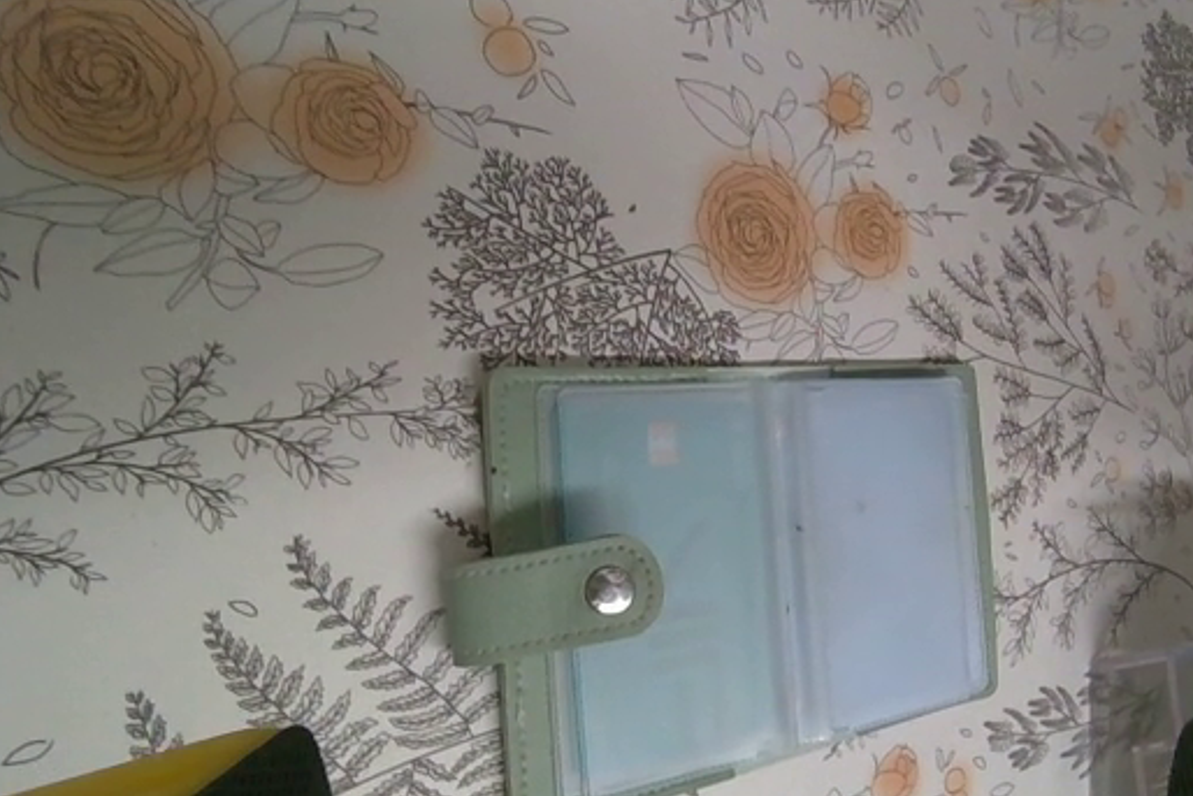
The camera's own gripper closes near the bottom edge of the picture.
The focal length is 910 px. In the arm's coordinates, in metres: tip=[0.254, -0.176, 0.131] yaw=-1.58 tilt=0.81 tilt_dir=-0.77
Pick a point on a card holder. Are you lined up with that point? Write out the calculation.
Card holder: at (746, 585)
Where the gripper would land if lowered vertically: (417, 649)
Error right in the image ≈ 0.079 m
Error up in the image ≈ 0.010 m
Image right, in the arm's axes = (cos(yaw), sin(yaw)) = (cos(-1.58), sin(-1.58)) = (-0.009, -1.000)
Image up, in the arm's axes = (-sin(yaw), cos(yaw)) = (1.000, -0.009)
Move = error right × image right + error up × image up = 0.079 × (-0.009, -1.000) + 0.010 × (1.000, -0.009) = (0.009, -0.079) m
Target = tip + move = (0.254, -0.176) + (0.009, -0.079) = (0.263, -0.255) m
Distance to move = √(0.009² + (-0.079)²) = 0.080 m
Lined up (within 0.02 m)? 0.080 ≥ 0.02, so no
